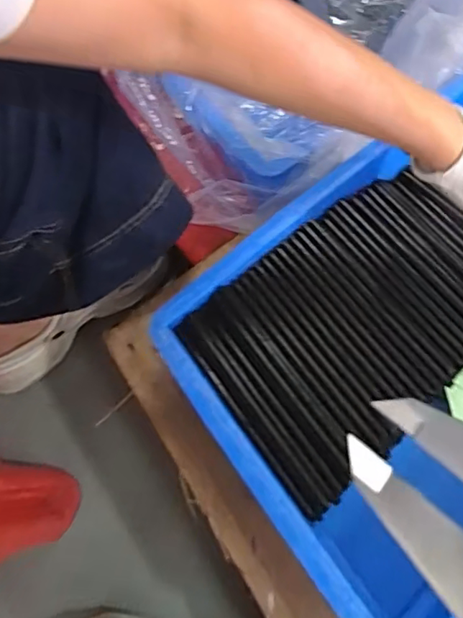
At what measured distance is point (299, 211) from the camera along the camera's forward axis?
0.49 metres

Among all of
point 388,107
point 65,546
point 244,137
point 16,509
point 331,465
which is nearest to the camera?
point 388,107

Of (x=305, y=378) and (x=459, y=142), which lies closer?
(x=459, y=142)

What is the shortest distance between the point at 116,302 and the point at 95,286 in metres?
0.16

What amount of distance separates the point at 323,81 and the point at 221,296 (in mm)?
236

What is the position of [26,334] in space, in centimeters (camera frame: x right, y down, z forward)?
(-21.4, 1.5, 65.6)

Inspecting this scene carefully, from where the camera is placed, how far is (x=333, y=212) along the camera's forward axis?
50.4 centimetres

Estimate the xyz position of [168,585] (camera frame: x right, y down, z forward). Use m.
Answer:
(-0.055, 0.270, 0.672)

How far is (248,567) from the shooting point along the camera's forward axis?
0.53 metres

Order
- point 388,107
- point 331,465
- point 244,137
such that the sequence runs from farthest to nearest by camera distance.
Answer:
point 244,137 > point 331,465 > point 388,107

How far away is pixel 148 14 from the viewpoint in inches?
9.93

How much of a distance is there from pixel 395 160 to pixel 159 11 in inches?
13.76

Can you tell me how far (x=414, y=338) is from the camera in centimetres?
45.8

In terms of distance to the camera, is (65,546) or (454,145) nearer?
(454,145)

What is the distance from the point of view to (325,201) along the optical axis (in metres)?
0.49

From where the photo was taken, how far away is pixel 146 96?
2.071 ft

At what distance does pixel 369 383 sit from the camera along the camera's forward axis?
0.46 meters

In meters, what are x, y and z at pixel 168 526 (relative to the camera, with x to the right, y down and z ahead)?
(-0.058, 0.218, 0.677)

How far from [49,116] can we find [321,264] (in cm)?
25.4

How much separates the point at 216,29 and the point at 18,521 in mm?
515

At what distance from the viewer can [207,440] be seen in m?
0.57

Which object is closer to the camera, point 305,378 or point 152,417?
point 305,378

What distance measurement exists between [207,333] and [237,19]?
278 mm
